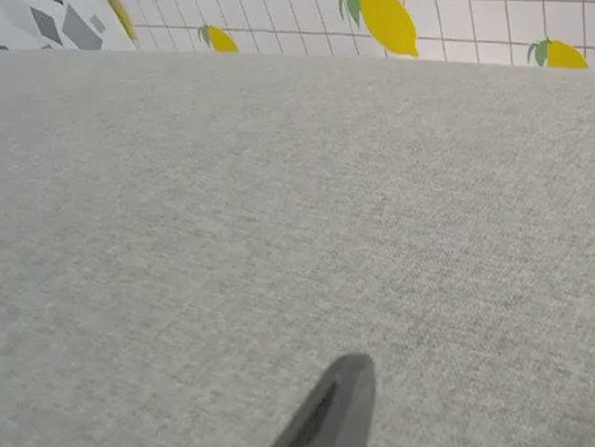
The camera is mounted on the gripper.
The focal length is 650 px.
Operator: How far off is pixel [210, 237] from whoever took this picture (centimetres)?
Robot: 21.1 centimetres.
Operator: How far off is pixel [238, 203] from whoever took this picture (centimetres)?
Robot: 22.5 centimetres.
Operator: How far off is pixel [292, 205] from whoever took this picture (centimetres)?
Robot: 21.5 centimetres.
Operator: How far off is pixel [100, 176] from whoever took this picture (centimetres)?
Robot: 27.2 centimetres.
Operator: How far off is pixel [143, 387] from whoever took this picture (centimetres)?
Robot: 16.0 centimetres.
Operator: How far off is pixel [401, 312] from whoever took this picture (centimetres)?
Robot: 15.6 centimetres.
